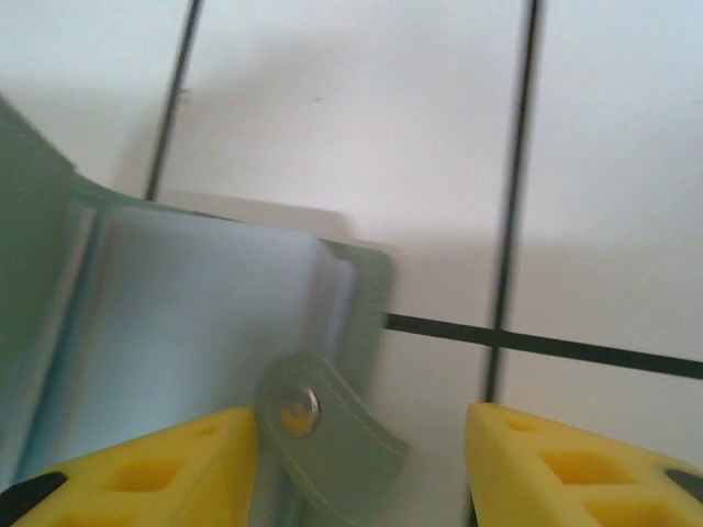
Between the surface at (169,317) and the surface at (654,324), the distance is 4 in.
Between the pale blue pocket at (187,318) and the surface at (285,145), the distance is 2 in.
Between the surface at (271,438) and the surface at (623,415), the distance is 3 in.
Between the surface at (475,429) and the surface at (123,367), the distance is 3 in.
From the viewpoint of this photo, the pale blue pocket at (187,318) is 4 in away.
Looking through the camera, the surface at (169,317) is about 4 in away.
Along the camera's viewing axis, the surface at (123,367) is 4 in out.
